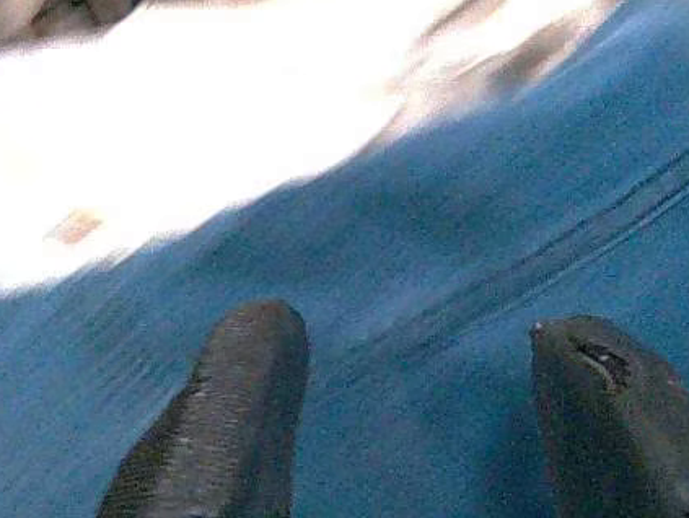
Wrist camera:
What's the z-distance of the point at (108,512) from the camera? 0.061 m
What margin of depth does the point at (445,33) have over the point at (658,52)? 0.240 m
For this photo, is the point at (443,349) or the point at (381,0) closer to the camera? the point at (443,349)
